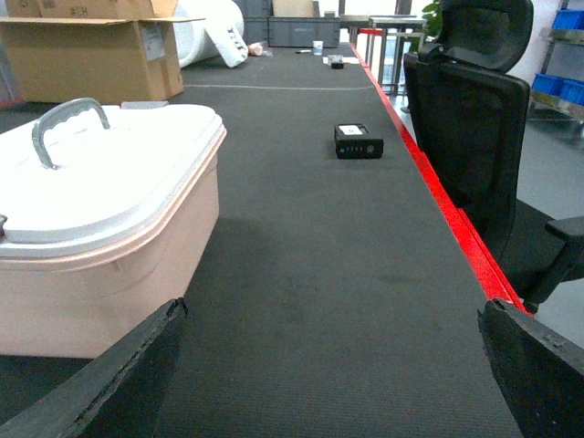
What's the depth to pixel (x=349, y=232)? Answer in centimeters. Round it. 54 cm
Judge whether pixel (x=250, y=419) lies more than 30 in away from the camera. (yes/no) No
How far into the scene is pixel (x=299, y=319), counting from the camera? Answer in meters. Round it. 0.39 m
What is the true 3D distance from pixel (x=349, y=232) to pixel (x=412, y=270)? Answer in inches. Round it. 5 in
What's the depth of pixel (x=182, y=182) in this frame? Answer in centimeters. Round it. 34 cm
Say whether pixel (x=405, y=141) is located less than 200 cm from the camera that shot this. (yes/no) Yes
